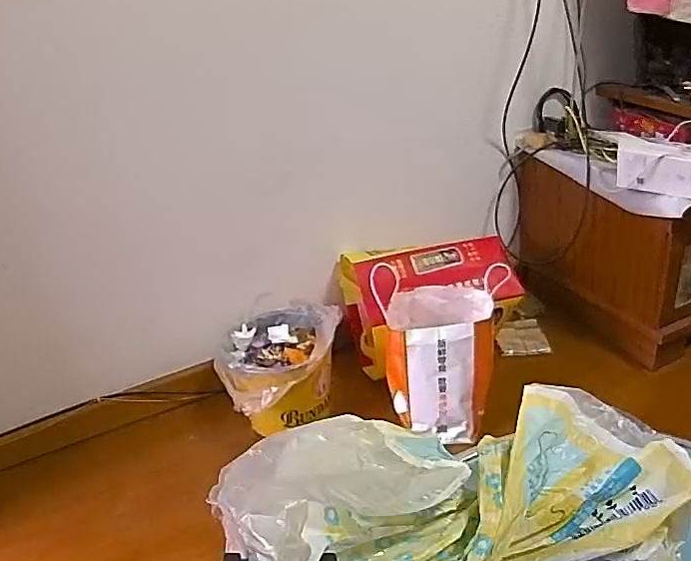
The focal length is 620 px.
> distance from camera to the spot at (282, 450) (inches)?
Approx. 5.2 inches.
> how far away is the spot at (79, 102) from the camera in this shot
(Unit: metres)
Approx. 1.050 metres.
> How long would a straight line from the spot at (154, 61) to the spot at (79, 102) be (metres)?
Approx. 0.159 metres.
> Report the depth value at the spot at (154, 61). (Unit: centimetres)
Approx. 109.0 centimetres.
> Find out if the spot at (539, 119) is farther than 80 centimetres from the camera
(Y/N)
Y.
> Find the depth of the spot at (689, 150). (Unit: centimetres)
Approx. 116.1 centimetres.
